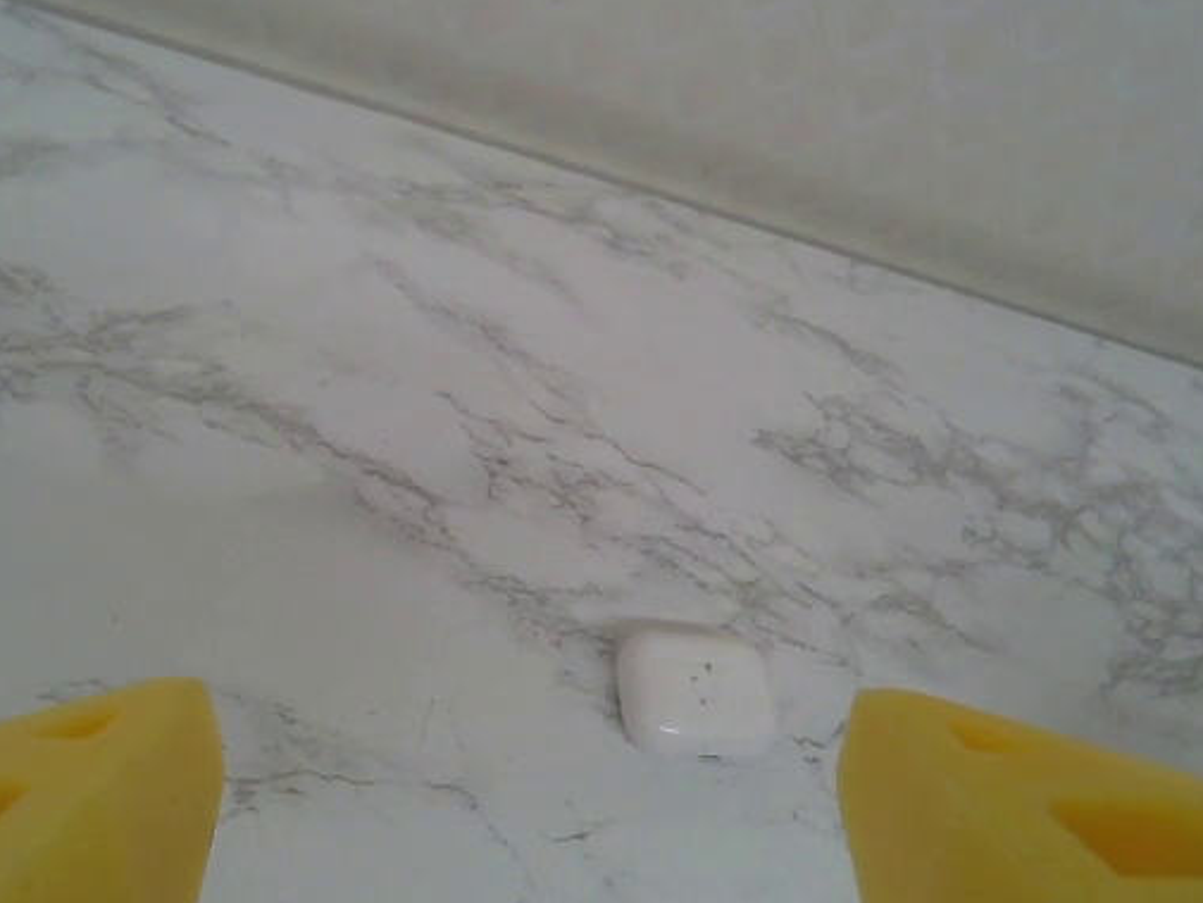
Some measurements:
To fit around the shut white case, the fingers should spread 5.7 cm.
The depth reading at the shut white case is 32.3 cm.
